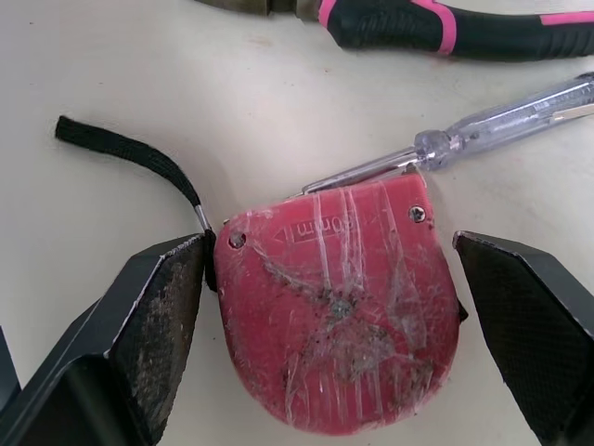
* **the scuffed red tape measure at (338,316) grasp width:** 5.5 centimeters
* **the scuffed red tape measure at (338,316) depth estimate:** 8.3 centimeters
